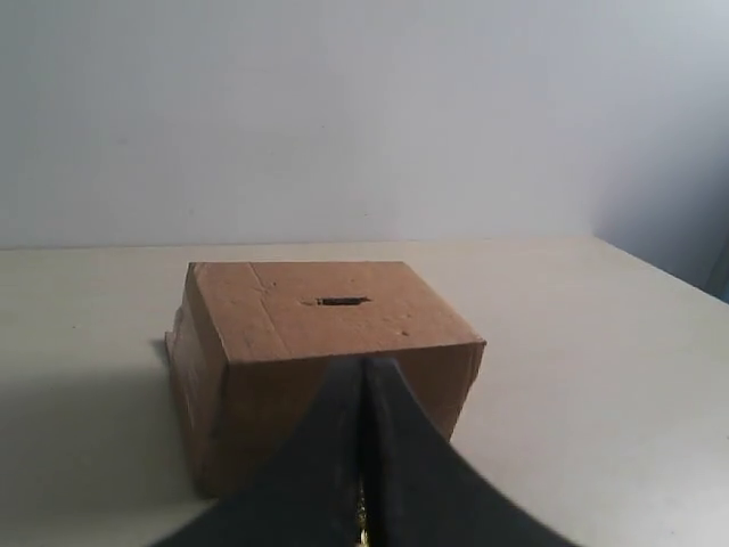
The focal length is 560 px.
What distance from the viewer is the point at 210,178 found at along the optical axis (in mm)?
664

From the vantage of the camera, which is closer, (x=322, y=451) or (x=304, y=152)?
(x=322, y=451)

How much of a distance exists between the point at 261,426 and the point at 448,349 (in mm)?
138

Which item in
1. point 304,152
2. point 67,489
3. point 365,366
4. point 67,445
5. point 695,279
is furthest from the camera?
point 695,279

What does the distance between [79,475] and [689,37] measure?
1.009 metres

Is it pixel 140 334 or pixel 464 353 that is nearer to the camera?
pixel 464 353

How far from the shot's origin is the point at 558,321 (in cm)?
70.4

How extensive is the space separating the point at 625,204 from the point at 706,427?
57.2 cm

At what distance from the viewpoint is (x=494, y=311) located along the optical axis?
2.283 feet

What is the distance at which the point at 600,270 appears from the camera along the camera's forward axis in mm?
908

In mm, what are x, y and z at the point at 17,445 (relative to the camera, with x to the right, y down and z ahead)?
(-225, 128, 370)

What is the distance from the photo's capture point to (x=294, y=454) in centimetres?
7.9

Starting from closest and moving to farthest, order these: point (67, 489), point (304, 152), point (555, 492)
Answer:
point (67, 489) < point (555, 492) < point (304, 152)

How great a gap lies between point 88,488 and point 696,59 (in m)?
1.034

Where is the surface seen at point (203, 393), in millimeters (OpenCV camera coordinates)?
(-101, 92, 356)

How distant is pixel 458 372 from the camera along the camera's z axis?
16.21 inches

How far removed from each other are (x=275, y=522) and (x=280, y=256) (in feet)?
2.160

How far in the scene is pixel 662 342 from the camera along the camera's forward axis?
0.708m

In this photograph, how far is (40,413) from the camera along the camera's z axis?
0.398 m

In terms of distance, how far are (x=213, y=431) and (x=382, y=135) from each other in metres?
0.494

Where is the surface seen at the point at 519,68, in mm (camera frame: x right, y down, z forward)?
(220, -251, 790)

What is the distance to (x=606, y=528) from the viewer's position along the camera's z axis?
407 mm

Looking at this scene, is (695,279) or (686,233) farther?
(695,279)
